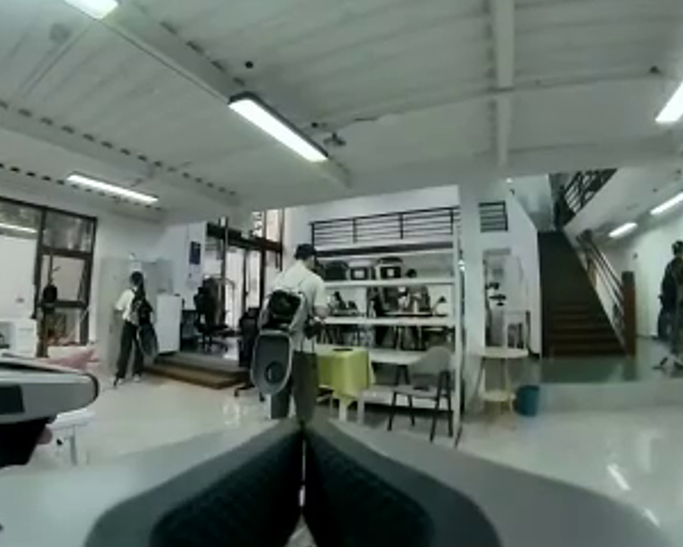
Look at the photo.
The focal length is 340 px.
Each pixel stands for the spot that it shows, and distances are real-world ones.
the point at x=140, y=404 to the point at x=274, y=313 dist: 2.31 metres
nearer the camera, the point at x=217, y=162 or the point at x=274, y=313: the point at x=274, y=313
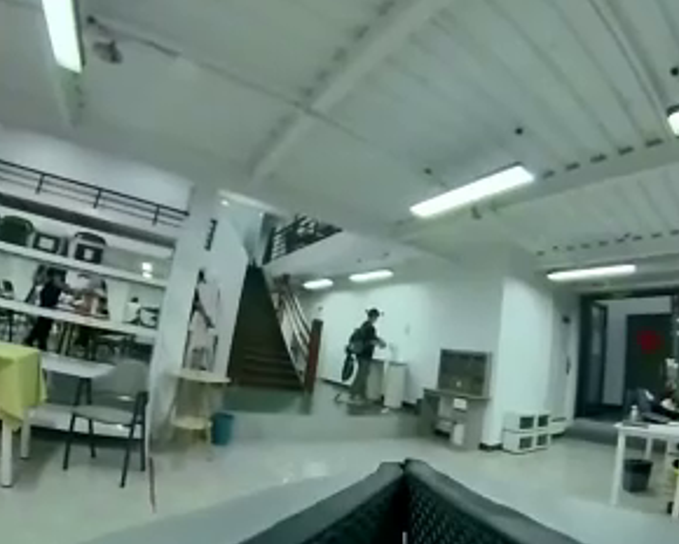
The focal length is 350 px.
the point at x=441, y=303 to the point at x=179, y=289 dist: 3.52 metres
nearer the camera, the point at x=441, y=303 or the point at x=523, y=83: the point at x=523, y=83
